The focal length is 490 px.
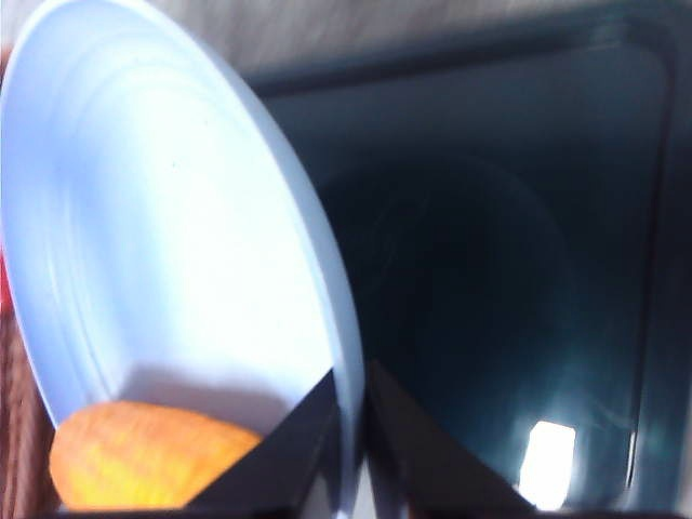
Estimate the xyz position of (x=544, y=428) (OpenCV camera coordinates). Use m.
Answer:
(0.062, 0.056, 0.160)

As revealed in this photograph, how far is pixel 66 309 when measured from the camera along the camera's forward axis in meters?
0.22

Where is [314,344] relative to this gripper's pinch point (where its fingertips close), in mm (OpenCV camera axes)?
(-12, -6, 10)

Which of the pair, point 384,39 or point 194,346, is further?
point 384,39

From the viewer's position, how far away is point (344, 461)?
0.10 meters

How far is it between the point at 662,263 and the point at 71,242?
0.732 feet

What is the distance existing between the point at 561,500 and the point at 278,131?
142mm

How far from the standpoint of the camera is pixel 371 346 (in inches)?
7.92

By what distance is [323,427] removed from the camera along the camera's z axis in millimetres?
86

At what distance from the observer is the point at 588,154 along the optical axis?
15.5 centimetres

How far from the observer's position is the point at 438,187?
185 millimetres

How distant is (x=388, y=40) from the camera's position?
20.3 centimetres

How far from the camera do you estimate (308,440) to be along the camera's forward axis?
0.269 ft

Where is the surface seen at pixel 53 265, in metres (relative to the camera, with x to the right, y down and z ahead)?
(-0.133, 0.003, 0.216)

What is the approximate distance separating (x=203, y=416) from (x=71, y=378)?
96mm

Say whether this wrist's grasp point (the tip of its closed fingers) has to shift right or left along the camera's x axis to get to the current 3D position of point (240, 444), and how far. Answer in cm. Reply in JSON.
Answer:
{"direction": "left", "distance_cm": 3.3}

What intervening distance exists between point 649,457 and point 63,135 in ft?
0.75

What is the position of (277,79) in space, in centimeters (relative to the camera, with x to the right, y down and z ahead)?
(-3.8, -8.7, 23.9)

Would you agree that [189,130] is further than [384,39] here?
No

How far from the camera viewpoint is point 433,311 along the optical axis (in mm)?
185

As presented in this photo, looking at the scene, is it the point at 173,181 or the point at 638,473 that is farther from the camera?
the point at 173,181

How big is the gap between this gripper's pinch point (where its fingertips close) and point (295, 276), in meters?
0.03

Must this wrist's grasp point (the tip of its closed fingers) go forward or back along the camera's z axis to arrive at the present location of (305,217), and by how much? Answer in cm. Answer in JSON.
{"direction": "back", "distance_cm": 3.2}

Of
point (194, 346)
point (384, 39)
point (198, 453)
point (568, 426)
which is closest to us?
point (198, 453)

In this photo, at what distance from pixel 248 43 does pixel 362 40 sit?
77 millimetres

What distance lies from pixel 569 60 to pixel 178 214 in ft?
0.46

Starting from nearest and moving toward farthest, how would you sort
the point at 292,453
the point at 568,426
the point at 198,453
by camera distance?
1. the point at 292,453
2. the point at 198,453
3. the point at 568,426
